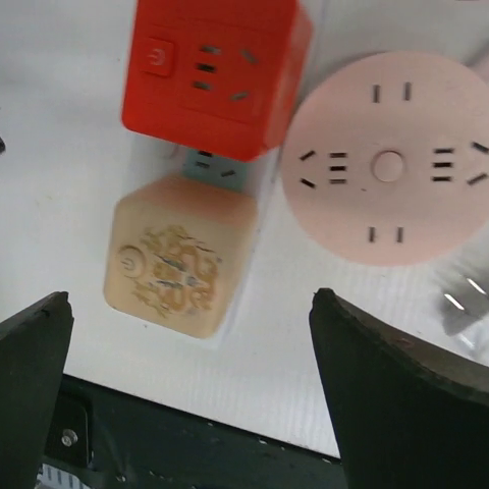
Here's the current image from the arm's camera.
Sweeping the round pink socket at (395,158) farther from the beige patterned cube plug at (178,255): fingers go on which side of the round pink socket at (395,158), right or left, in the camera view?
left

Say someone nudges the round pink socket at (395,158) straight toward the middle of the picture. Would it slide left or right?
left

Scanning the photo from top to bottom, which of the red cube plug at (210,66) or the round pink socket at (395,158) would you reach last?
the round pink socket

